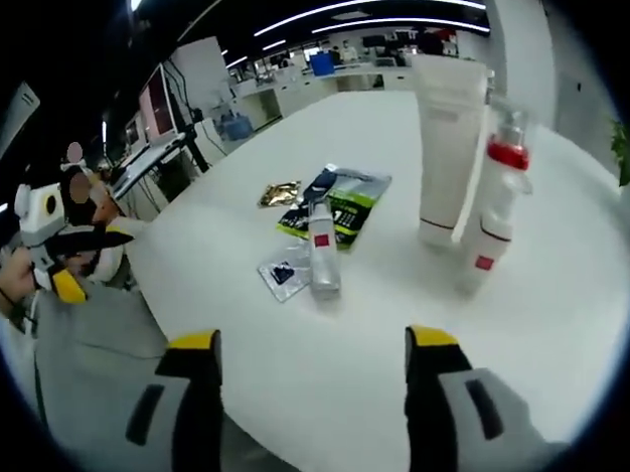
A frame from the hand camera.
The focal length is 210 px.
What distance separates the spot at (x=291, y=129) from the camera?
591 millimeters.
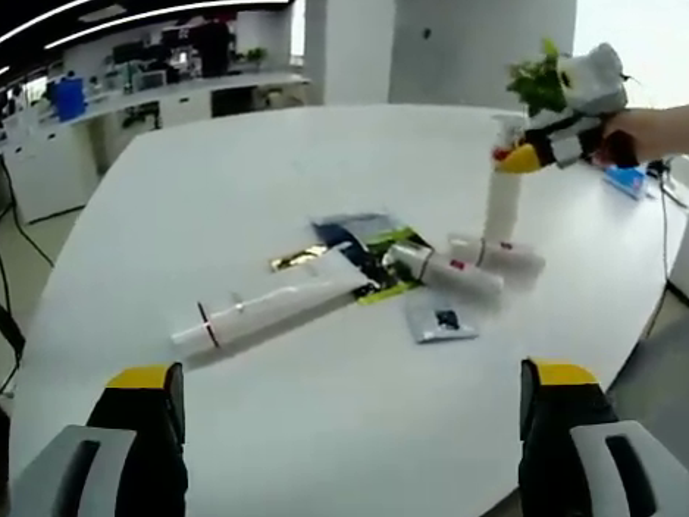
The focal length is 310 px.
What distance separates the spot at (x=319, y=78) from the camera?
2493 millimeters.
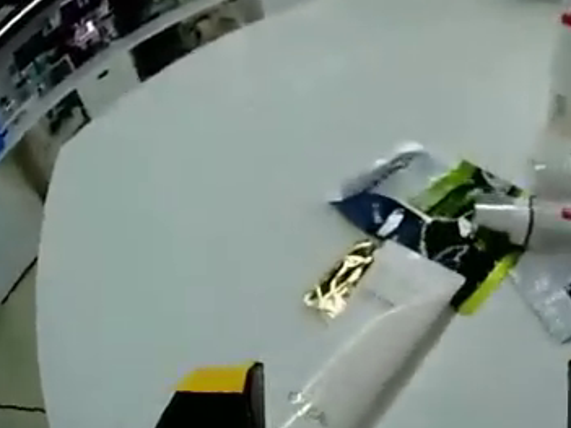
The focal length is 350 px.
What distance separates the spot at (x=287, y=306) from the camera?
243 millimeters.
